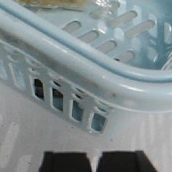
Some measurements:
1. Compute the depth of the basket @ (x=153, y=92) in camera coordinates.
193 mm
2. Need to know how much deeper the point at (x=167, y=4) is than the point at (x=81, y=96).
140 mm
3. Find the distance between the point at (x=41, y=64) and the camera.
211 mm
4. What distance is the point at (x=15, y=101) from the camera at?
383 mm
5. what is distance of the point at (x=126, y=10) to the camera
432 mm
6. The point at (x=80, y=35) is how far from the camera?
414 mm
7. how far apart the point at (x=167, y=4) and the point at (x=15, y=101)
190 mm
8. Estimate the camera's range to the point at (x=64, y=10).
425 mm
